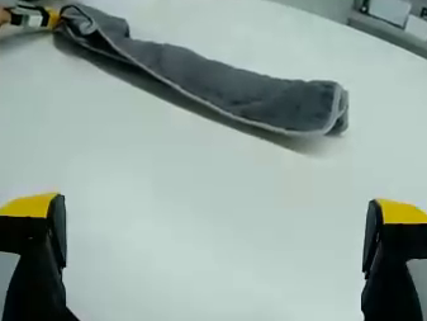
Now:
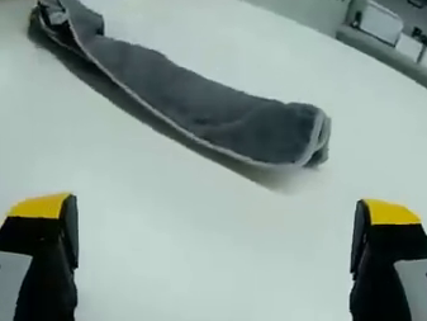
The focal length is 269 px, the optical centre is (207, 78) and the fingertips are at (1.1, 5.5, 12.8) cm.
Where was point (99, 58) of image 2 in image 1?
[139, 59]
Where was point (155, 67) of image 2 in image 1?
[187, 62]
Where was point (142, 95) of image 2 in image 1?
[183, 86]
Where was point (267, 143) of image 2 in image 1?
[295, 115]
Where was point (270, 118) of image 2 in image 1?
[295, 94]
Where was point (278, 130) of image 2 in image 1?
[303, 103]
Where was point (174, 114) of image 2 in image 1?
[212, 99]
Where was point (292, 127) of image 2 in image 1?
[315, 100]
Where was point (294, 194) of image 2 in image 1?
[323, 158]
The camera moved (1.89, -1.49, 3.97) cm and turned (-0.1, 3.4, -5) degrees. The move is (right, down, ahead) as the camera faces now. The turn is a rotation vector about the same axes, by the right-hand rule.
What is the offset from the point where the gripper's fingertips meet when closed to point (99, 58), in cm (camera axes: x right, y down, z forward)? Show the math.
Same point in image 1: (139, 59)
Lens distortion: too large to triangulate
Depth by eye: about 31.1 cm
Right of the camera: about -13.2 cm
Down from the camera: about -2.4 cm
From the fingertips = (right, down, depth) - fingertips = (-13.2, -2.4, 31.1) - (1.1, 5.5, 12.8) = (-14.3, -7.9, 18.3) cm
Would the fingertips close on that exact spot? no
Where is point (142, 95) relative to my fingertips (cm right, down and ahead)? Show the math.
Same point in image 1: (183, 86)
Lens distortion: small
Without the rotation = (183, 86) rotated by (0.1, -3.4, 5) degrees = (166, 83)
Shift in x = 166 - 142 = 24 px
Pixels from centre = 166 - 207 = -41 px
Depth = (focal length * move right - pixels from centre * move ahead) / shift = (269 * 1.89 - (-41) * 3.97) / 24 = (508.41 - (-162.77)) / 24 = 671.18 / 24 = 28.0 cm
Right of the camera = (x - centre x) * depth / focal length = (142 - 207) * 28.0 / 269 = -6.8 cm
Down from the camera = (y - centre y) * depth / focal length = (95 - 78) * 28.0 / 269 = 1.8 cm
From the fingertips = (right, down, depth) - fingertips = (-6.8, 1.8, 28.0) - (1.1, 5.5, 12.8) = (-7.9, -3.7, 15.2) cm
Would the fingertips close on that exact spot? no
